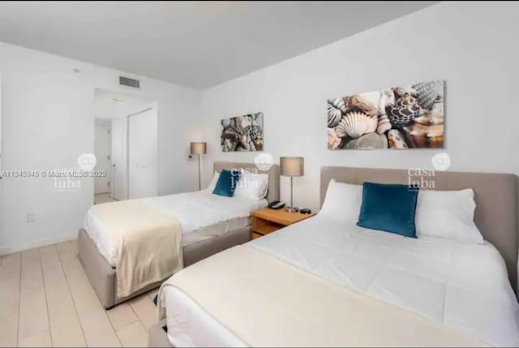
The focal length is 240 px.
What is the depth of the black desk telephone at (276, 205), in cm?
292.4
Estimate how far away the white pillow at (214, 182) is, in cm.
365.7
